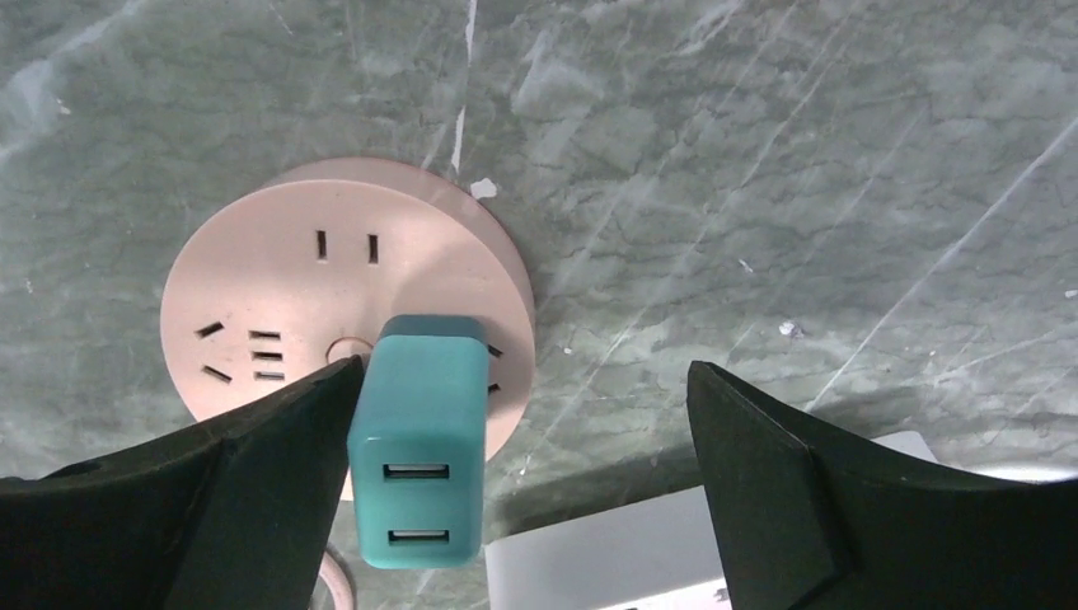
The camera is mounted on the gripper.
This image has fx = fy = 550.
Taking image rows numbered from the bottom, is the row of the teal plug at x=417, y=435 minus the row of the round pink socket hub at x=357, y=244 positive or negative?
Negative.

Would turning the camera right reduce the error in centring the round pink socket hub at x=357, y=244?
No.

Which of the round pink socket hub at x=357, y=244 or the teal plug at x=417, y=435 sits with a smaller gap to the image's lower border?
The teal plug.

